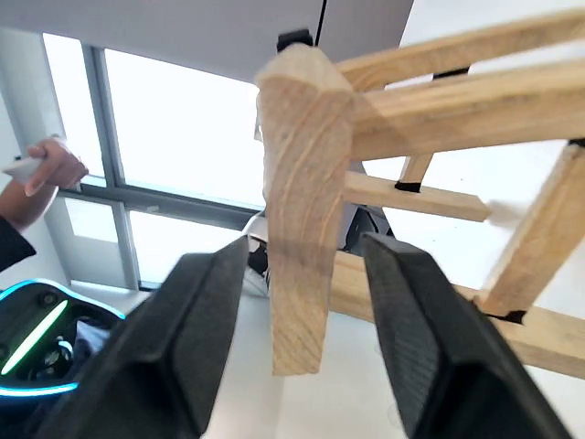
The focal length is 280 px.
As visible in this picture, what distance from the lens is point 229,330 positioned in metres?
0.091

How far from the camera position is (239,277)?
103 mm

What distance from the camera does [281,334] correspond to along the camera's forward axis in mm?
124

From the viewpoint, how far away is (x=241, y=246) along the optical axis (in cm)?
10.6

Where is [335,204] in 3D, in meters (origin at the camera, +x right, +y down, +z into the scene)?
(0.012, -0.009, 0.088)

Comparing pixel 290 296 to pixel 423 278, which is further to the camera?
pixel 290 296

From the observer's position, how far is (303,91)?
7.3 centimetres

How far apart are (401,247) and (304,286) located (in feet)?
0.133

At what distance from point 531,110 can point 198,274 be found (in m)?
0.115

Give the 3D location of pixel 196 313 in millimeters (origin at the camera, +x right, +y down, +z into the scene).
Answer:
(-22, 18, 61)

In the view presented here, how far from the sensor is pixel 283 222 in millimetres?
91

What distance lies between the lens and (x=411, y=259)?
0.076 metres

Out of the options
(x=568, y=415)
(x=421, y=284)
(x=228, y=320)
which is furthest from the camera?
(x=568, y=415)

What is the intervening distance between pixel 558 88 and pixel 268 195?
99mm

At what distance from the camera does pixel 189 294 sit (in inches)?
2.47

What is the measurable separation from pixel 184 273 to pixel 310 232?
4.2cm
